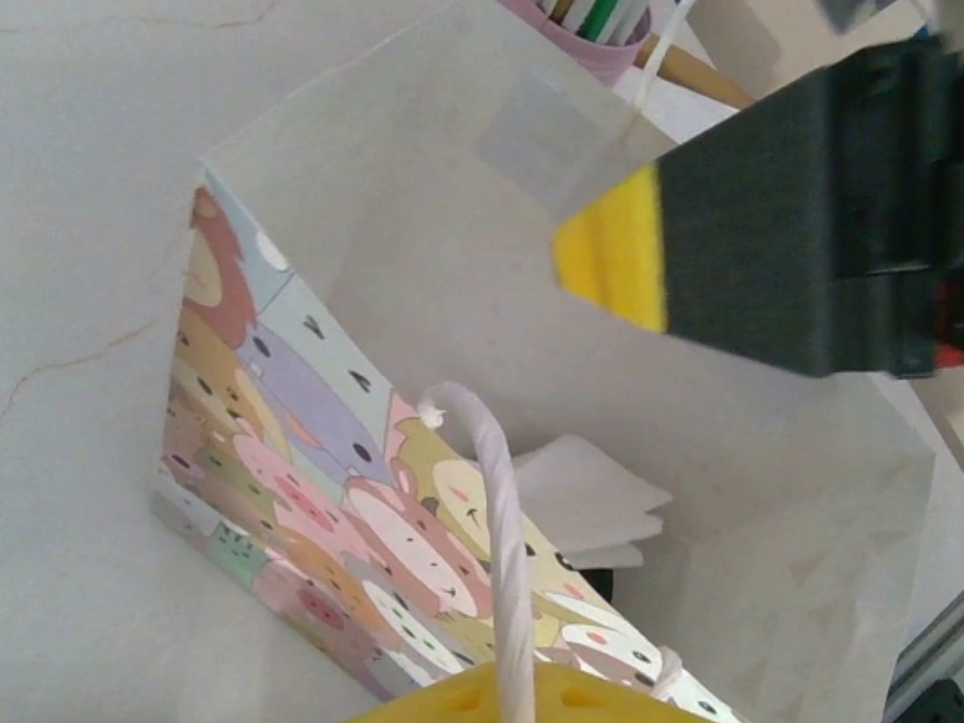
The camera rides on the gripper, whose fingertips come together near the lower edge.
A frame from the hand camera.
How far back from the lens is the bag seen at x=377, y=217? 26 cm
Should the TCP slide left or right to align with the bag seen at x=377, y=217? left
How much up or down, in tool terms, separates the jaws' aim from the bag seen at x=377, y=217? 3 cm up
